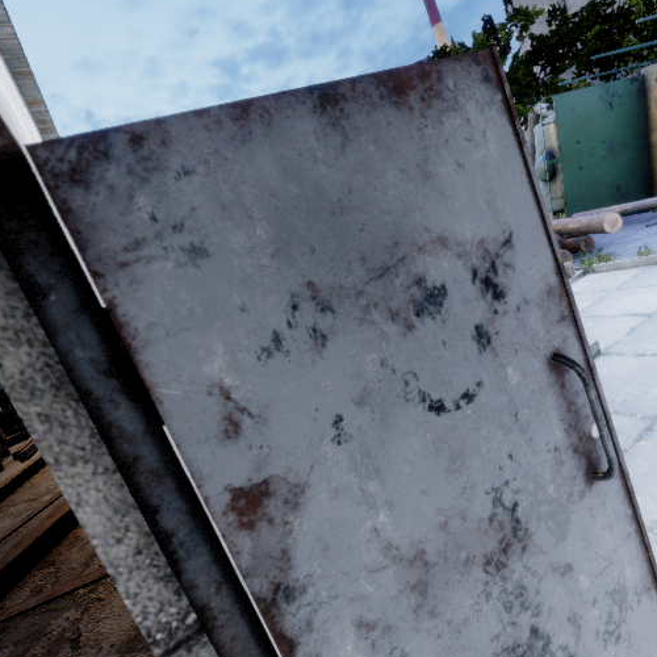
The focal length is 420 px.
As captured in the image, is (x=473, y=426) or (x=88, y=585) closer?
(x=473, y=426)

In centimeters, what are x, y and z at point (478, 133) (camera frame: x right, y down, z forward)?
(41, -53, 113)

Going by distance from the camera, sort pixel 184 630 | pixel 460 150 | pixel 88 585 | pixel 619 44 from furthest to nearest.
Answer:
pixel 619 44 > pixel 88 585 > pixel 460 150 > pixel 184 630

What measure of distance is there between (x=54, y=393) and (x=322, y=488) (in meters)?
0.56

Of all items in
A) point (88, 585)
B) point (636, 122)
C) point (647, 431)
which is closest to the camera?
point (647, 431)

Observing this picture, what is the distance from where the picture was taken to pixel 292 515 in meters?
0.90

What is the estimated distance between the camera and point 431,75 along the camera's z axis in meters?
1.07

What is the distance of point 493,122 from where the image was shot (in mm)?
1153

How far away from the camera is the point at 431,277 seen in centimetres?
106

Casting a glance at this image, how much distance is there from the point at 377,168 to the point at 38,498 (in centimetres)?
843

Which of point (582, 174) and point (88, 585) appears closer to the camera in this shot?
point (88, 585)

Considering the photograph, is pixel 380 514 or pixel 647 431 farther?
pixel 647 431

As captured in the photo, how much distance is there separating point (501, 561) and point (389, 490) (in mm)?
437

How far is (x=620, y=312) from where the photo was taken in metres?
4.98

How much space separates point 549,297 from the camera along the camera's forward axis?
123 centimetres

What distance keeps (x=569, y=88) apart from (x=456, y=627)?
1042 inches

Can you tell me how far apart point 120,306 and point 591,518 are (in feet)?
4.78

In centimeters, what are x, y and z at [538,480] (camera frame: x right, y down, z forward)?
(61, 44, 120)

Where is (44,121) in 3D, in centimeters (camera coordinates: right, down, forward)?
(-739, -540, 1121)

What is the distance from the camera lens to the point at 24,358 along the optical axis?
0.78 meters

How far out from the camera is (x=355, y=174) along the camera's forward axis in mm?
979

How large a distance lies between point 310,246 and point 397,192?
27 cm

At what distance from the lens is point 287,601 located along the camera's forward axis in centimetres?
90
